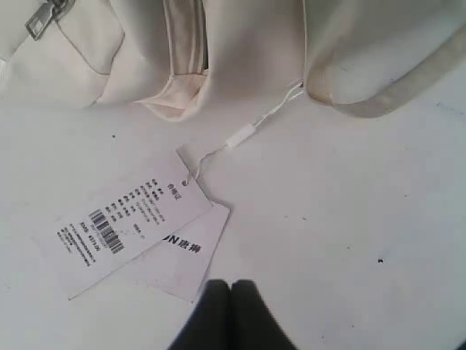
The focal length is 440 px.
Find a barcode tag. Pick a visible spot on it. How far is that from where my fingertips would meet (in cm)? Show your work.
Where the fingertips would meet: pixel (231, 312), depth ≈ 12.0 cm
Barcode tag: pixel (148, 205), depth ≈ 29.1 cm
Ahead = object depth − fingertip depth = 29.1 − 12.0 = 17.1 cm
Right of the fingertips ≈ -5.2 cm
Down from the fingertips ≈ -2.5 cm
Total distance = √(ahead² + right² + down²) = √(17.1² + (-5.2)² + (-2.5)²) = 18.0 cm
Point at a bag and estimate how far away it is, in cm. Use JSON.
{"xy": [73, 53], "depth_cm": 23.8}
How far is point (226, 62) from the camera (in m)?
0.226
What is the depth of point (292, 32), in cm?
22.6
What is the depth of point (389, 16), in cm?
30.2
